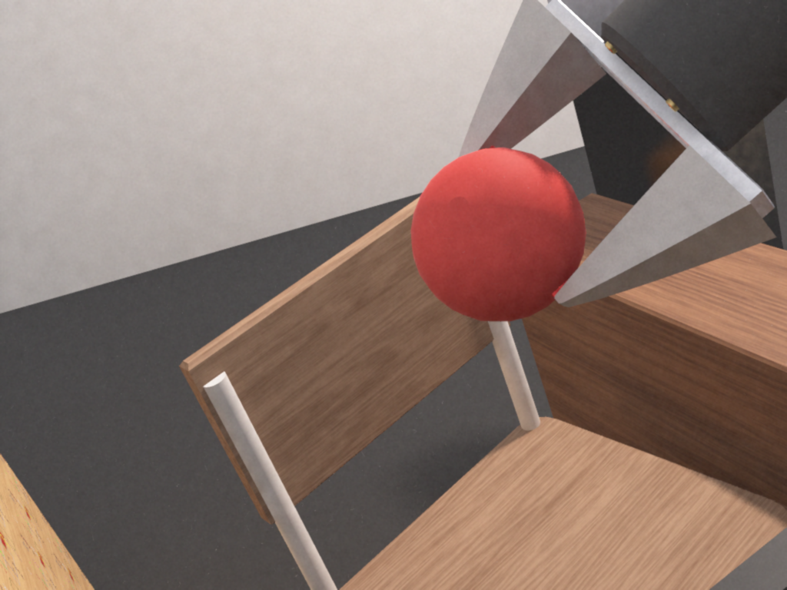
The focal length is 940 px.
Figure out whether point [565, 340] or point [546, 186] is nearer the camera. point [546, 186]
ok so point [757, 217] and point [503, 512], which one is further away from the camera in this shot point [503, 512]
Nearer to camera: point [91, 326], or point [155, 402]? point [155, 402]
Please give distance of point [565, 340] from point [546, 186]. No need to be exact. 1.1 m
Distance of point [624, 20] from camera < 0.2 m? no
Could you tell me how far apart point [155, 402] and point [757, 217] really are? No need to be exact. 2.6 m
